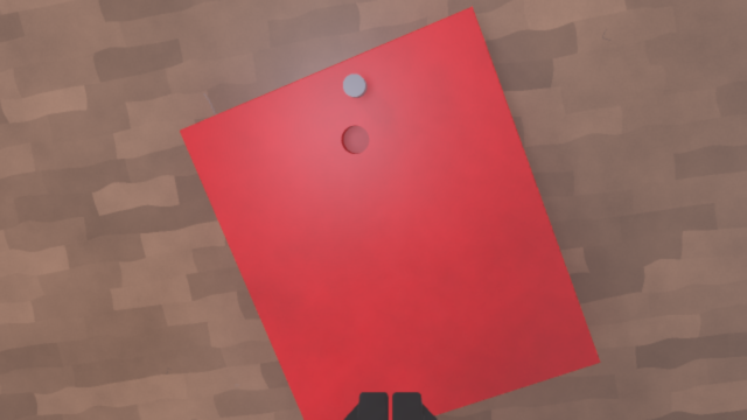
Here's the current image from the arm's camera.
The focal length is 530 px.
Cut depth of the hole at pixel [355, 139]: 1.0 centimeters
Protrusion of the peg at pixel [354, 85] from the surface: 1.0 centimeters
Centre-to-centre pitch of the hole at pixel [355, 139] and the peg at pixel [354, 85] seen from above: 2.8 centimeters
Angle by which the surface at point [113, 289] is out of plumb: 90°
